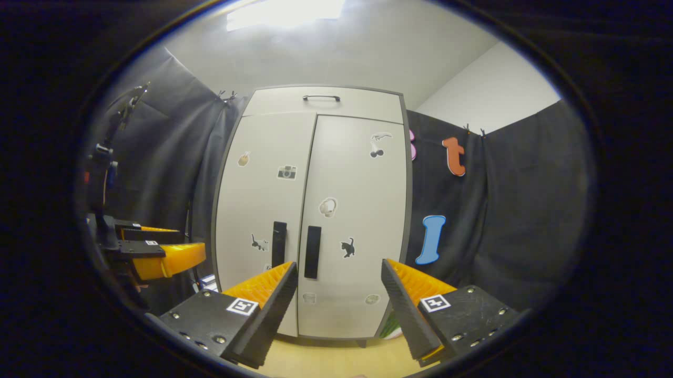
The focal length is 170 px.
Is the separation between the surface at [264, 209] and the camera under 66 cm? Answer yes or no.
Yes.
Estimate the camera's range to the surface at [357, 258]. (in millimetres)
361 mm or so.
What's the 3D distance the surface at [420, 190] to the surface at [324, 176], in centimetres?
About 61.0 cm.
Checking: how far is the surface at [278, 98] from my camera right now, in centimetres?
Looks like 44.8 cm.
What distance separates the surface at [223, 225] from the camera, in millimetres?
Estimated at 358 mm.
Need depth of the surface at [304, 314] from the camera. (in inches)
The camera is 12.8 in from the surface at [304, 314].
